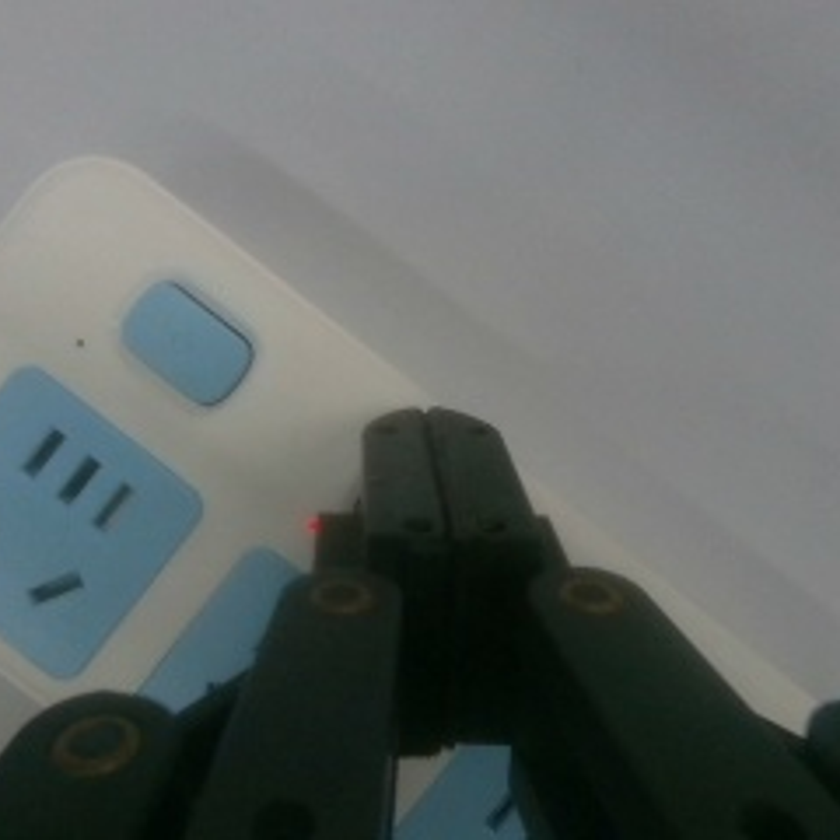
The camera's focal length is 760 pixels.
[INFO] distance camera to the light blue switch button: 4.1 inches
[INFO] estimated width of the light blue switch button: 0.5 inches
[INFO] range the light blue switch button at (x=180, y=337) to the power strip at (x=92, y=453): 0.8 inches
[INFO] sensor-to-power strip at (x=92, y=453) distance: 4.2 inches
